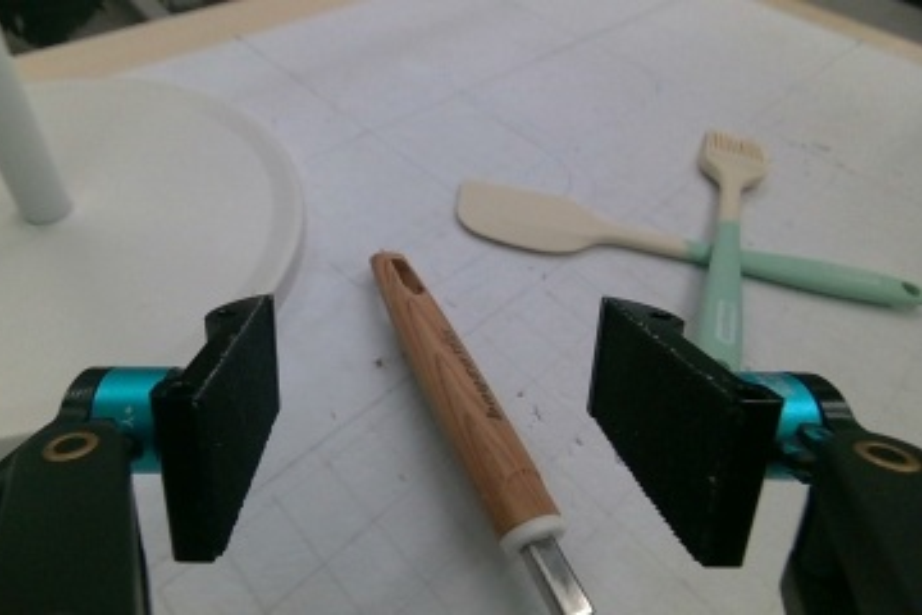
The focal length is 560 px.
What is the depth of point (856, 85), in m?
0.38
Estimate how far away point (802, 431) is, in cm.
7.1
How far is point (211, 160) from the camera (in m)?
0.26
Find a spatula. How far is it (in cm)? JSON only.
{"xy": [533, 221], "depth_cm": 25.9}
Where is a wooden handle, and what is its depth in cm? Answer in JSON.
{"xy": [469, 416], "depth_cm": 17.0}
